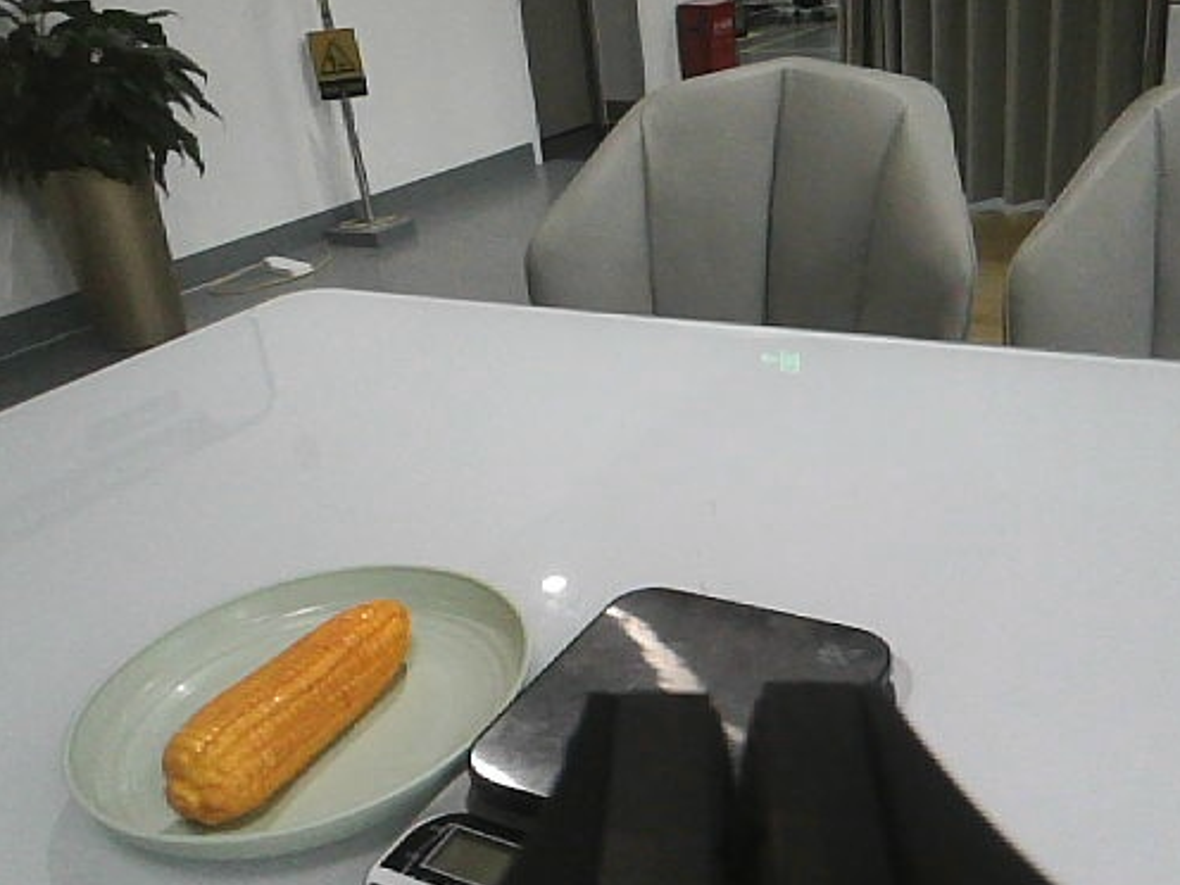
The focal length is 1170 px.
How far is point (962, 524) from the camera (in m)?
0.671
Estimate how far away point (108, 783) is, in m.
0.495
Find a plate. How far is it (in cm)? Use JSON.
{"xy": [379, 771], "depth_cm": 49.7}
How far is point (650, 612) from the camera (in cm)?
53.7
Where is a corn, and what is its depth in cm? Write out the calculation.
Location: (270, 724)
Endpoints: (174, 807), (405, 609)
Apparent size = sqrt((405 - 174)^2 + (807 - 609)^2) = 304 px
True size ≈ 13.1 cm
Depth = focal length * true size / apparent size = 1170 * 13.1 / 304 = 50.4 cm
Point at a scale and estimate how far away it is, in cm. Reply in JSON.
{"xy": [676, 641], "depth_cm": 51.6}
